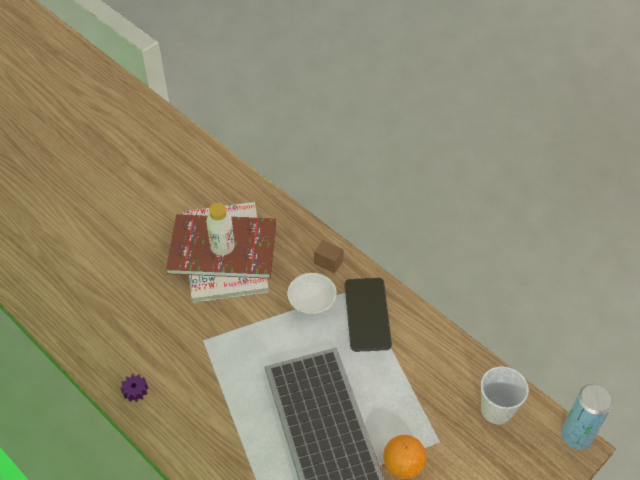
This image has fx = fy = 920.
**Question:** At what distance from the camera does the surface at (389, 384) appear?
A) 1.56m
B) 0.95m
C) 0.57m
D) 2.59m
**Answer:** A

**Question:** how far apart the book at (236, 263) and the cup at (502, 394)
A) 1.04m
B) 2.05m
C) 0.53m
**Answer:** C

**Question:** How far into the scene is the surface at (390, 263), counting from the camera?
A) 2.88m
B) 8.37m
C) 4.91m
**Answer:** A

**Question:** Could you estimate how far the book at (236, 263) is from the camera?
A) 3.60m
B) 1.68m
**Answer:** B

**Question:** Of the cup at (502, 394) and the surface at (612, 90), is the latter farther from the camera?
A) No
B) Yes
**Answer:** B

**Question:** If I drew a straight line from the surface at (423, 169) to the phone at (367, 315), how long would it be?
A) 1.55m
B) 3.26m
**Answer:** A

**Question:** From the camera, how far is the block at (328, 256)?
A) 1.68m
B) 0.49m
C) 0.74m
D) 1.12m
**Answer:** A

